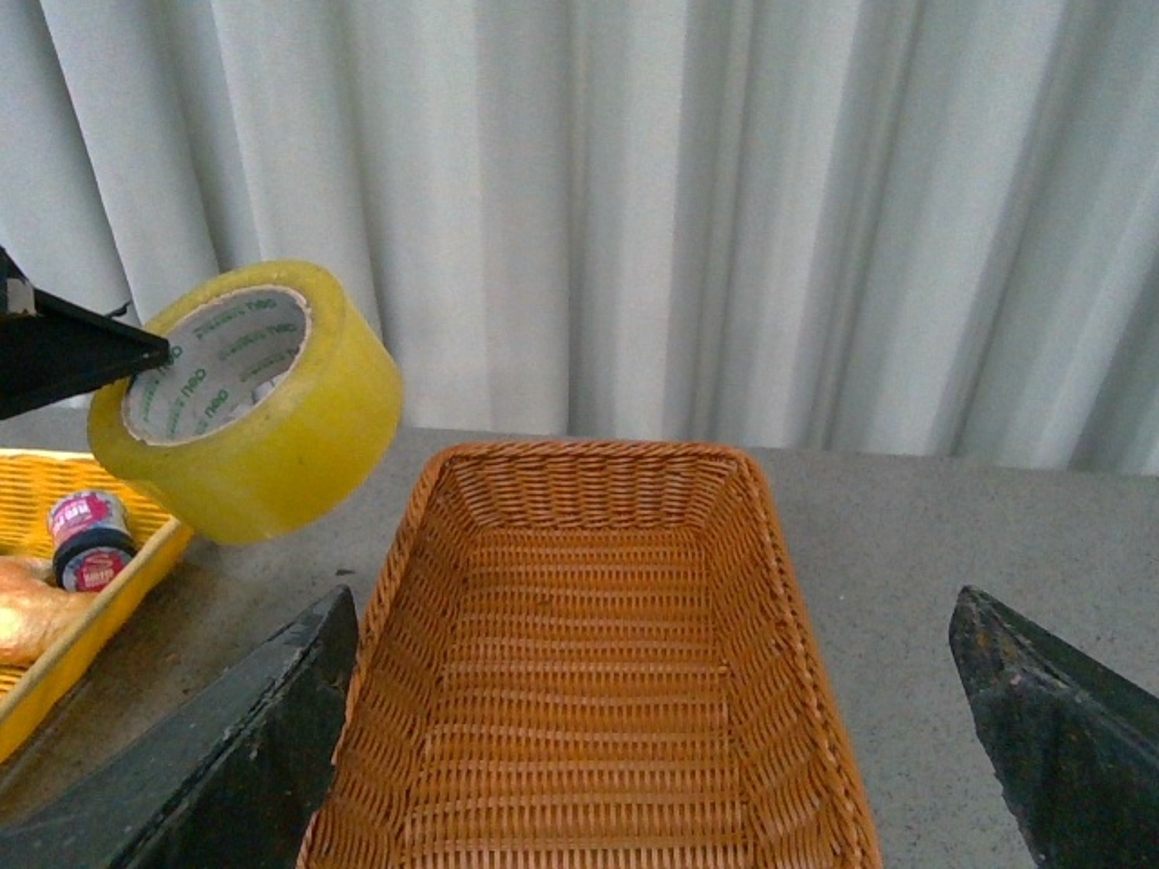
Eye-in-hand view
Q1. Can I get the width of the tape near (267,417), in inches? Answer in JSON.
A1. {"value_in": 3.9}

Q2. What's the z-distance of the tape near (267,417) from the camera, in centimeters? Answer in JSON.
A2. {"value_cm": 24.4}

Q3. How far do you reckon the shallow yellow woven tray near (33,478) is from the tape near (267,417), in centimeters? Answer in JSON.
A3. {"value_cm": 45.2}

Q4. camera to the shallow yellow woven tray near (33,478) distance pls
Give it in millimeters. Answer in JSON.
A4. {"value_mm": 559}

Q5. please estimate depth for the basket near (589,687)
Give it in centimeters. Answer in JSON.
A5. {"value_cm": 42.8}

